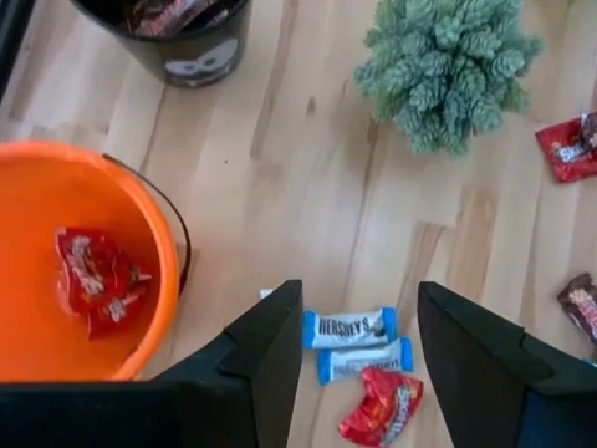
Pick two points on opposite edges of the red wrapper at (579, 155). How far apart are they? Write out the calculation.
Physical size ~ 6.5 cm
Opposite edges: (568, 122), (587, 177)
Apparent size = sqrt((587 - 568)**2 + (177 - 122)**2) = 58 px
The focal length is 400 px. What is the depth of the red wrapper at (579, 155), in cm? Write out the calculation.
Depth = focal length * physical size / apparent size = 400 * 6.5 / 58 = 44.8 cm
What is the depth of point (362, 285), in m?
0.395
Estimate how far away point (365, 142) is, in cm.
41.0
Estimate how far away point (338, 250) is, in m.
0.395
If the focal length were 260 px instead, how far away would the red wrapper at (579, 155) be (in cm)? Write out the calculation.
Depth = focal length * physical size / apparent size = 260 * 6.5 / 58 = 29.1 cm
